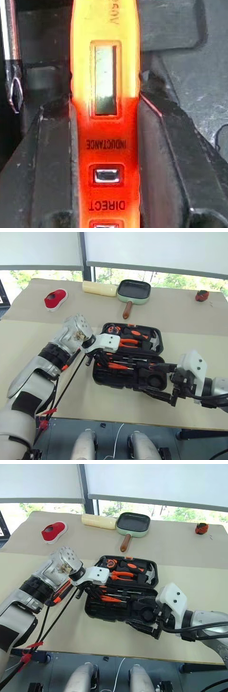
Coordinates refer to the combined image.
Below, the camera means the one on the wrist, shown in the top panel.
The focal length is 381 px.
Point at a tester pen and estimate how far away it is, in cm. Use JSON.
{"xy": [104, 47], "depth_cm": 9.0}
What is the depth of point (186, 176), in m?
0.06
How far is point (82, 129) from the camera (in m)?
0.09
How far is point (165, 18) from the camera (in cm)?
11.7
